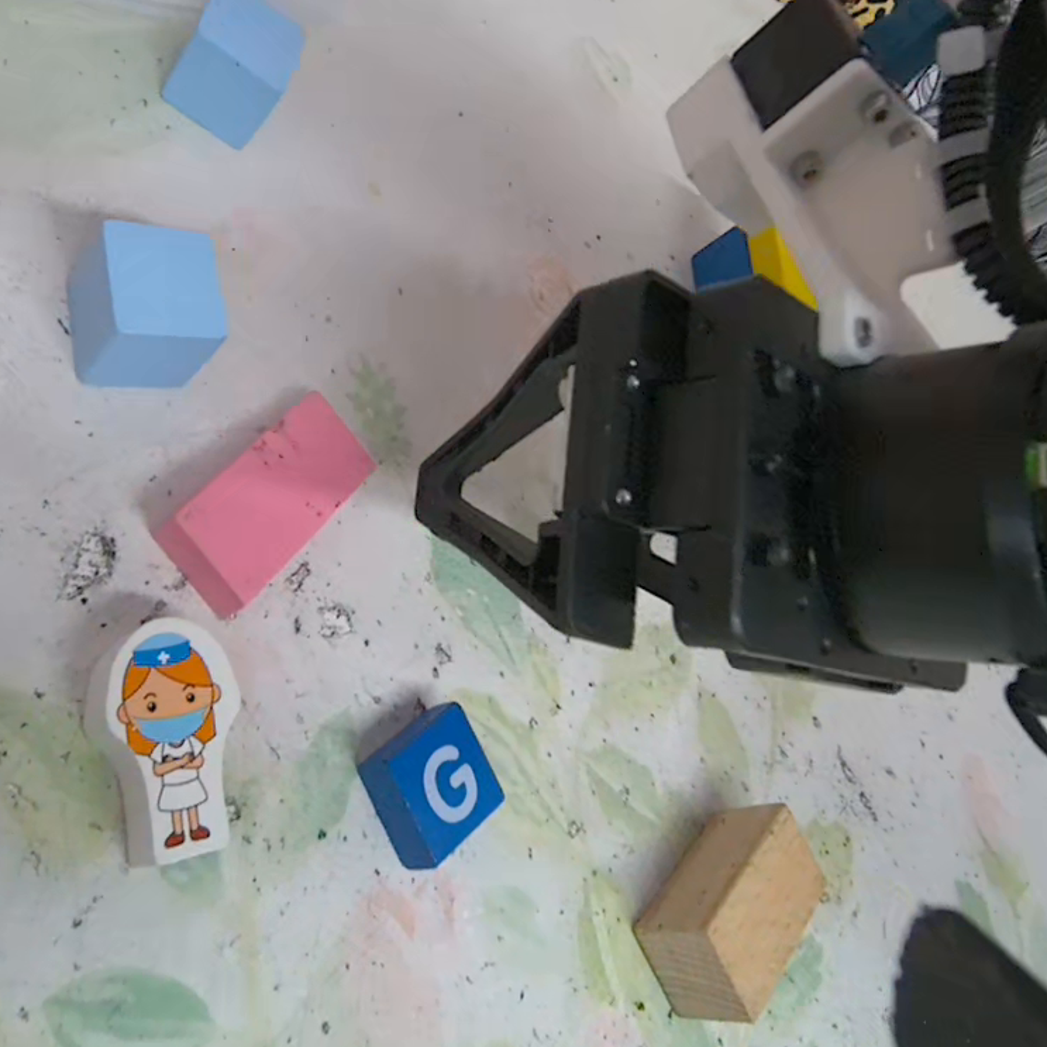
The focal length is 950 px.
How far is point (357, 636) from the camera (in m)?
0.273
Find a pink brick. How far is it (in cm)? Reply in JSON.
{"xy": [265, 503], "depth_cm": 25.2}
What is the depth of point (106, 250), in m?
0.233
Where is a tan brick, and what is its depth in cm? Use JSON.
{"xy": [730, 912], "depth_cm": 28.3}
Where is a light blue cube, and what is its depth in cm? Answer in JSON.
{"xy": [145, 306], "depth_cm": 23.4}
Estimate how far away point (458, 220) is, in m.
0.365
